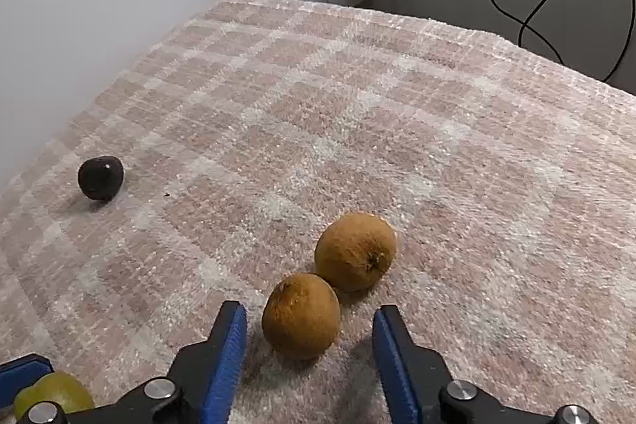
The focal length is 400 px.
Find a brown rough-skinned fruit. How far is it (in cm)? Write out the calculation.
Location: (354, 253)
Edges: (326, 228), (384, 273)
Size in the image = sqrt((384 - 326)^2 + (273 - 228)^2) = 73 px
True size: about 2.5 cm
Distance = focal length * true size / size in the image = 400 * 2.5 / 73 = 13.7 cm
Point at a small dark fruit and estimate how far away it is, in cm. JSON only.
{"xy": [100, 177], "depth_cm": 18.5}
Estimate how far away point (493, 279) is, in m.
0.129
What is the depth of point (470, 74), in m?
0.193
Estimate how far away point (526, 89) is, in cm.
18.2
